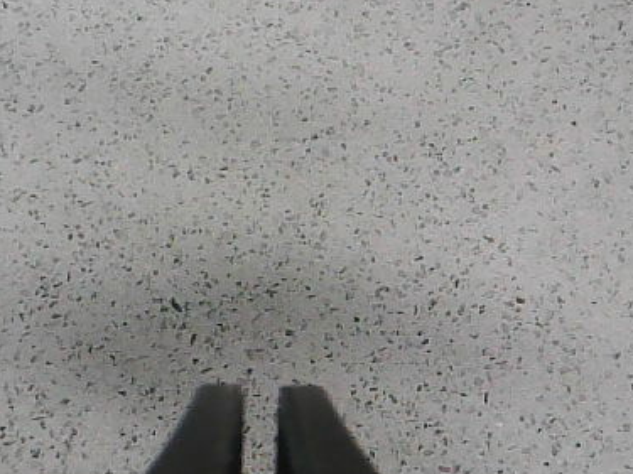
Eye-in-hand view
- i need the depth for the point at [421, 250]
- Roughly 296 mm.
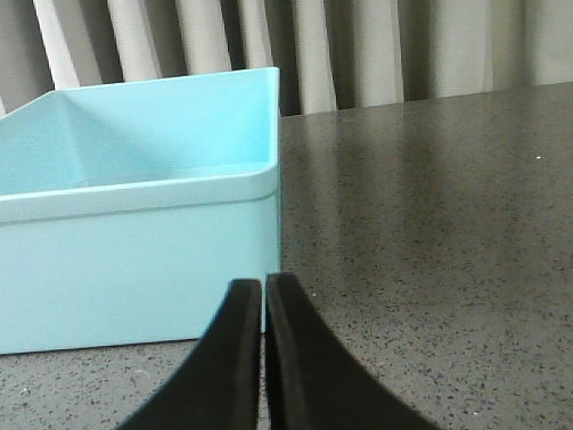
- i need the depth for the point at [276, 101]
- Roughly 441 mm.
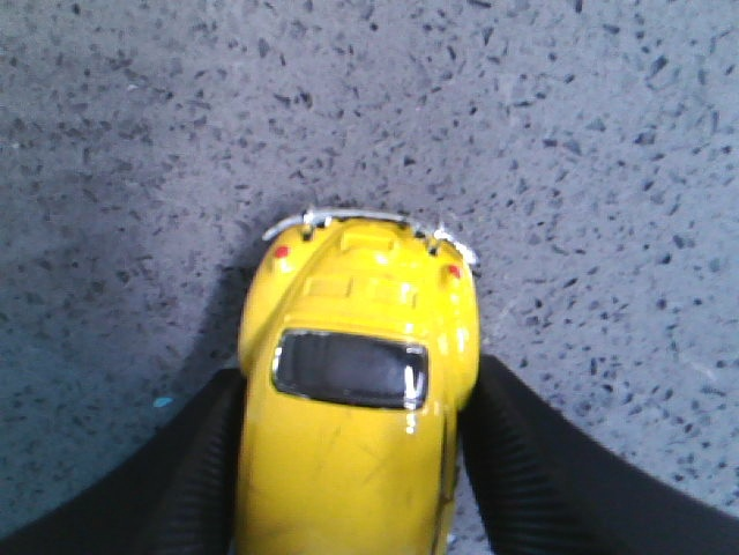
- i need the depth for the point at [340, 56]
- Roughly 114 mm.
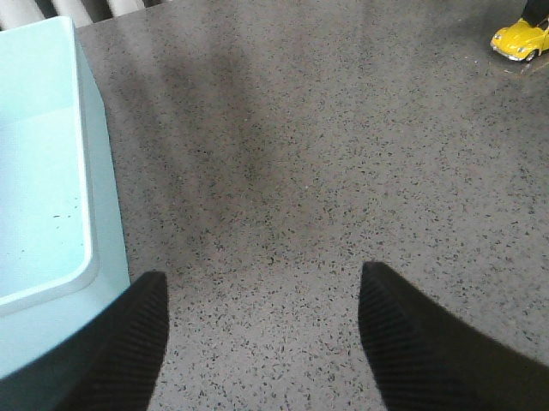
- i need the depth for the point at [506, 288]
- Roughly 308 mm.
